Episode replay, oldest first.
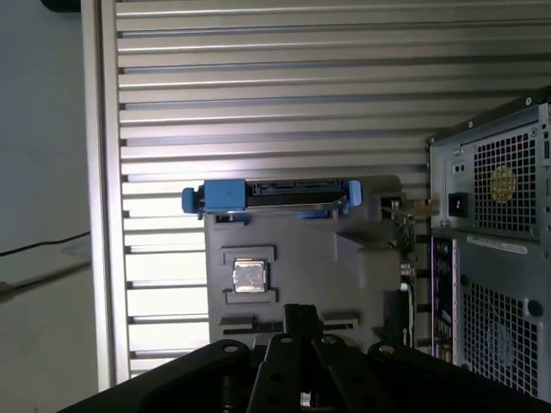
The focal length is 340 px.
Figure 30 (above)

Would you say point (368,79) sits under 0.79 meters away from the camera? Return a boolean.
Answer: True
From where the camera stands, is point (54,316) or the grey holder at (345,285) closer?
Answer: The grey holder at (345,285).
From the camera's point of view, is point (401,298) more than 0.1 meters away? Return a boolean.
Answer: True
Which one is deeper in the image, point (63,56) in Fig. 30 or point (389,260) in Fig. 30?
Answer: Point (63,56) in Fig. 30.
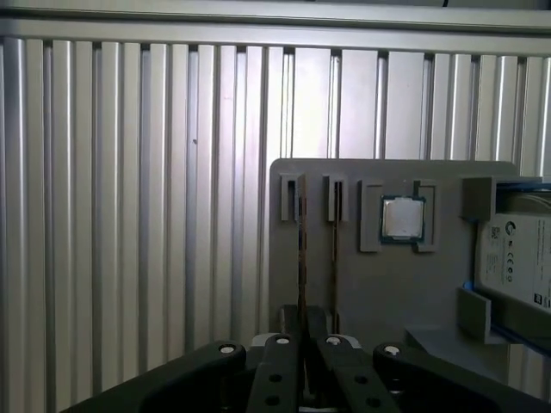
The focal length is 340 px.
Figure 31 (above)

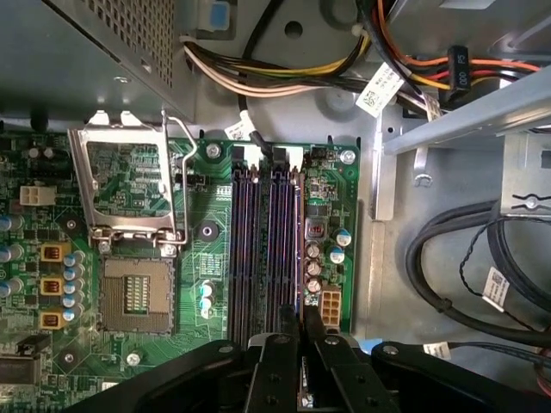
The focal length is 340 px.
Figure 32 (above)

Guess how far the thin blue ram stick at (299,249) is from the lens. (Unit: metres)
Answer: 0.176 meters.
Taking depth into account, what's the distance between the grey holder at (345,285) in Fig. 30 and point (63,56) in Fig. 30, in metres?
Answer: 1.287 meters.
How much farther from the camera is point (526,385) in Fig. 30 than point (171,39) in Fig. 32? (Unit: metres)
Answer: 0.088 meters.
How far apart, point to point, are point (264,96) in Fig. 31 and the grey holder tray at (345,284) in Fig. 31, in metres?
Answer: 0.169 meters.
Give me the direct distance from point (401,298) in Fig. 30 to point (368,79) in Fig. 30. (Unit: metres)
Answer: 0.236 meters.
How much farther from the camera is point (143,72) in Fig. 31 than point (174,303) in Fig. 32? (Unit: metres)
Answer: 0.094 meters.
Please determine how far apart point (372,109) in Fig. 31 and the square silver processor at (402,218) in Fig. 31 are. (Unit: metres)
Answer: 0.095 meters.
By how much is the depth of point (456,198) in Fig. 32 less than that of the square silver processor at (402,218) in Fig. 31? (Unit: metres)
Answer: 0.068 meters.
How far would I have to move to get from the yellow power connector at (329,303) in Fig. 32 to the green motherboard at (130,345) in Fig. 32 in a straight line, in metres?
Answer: 0.113 meters.
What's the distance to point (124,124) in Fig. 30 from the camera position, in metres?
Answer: 0.376 meters.
